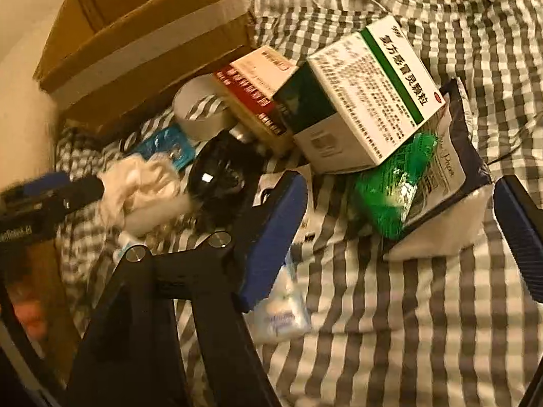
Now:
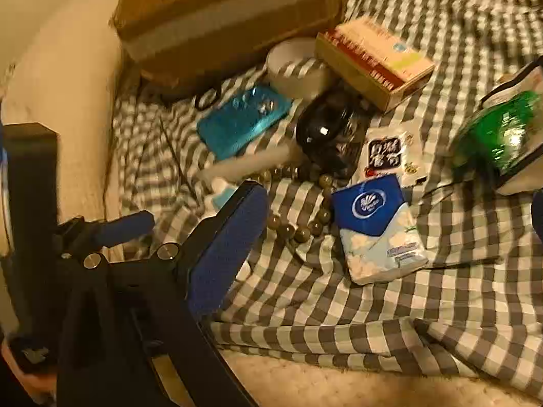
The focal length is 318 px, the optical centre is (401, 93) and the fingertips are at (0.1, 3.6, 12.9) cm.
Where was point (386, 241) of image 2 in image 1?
[263, 308]
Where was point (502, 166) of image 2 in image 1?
[387, 230]
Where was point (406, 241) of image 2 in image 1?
[282, 310]
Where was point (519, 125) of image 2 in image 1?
[408, 180]
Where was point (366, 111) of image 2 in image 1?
[262, 156]
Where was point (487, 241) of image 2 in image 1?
[376, 312]
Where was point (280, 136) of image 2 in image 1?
[186, 183]
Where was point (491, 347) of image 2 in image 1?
out of view
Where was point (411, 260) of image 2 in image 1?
[289, 328]
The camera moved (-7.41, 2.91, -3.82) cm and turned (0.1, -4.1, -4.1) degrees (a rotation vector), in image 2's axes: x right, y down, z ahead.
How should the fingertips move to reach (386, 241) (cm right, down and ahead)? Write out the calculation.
In image 1: (263, 308)
Lens distortion: too large to triangulate
Depth ≈ 19.7 cm
Right of the camera ≈ -1.0 cm
Down from the camera ≈ 10.0 cm
From the fingertips = (right, down, depth) - fingertips = (-1.0, 10.0, 19.7) - (0.1, 3.6, 12.9) = (-1.1, 6.4, 6.8) cm
Is that point where the fingertips would close? no
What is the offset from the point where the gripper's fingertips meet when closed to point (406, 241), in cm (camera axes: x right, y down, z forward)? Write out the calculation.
In image 1: (282, 310)
Lens distortion: too large to triangulate
Depth ≈ 19.7 cm
Right of the camera ≈ 0.3 cm
Down from the camera ≈ 10.0 cm
From the fingertips = (right, down, depth) - fingertips = (0.3, 10.0, 19.7) - (0.1, 3.6, 12.9) = (0.2, 6.4, 6.8) cm
Is that point where the fingertips would close? no
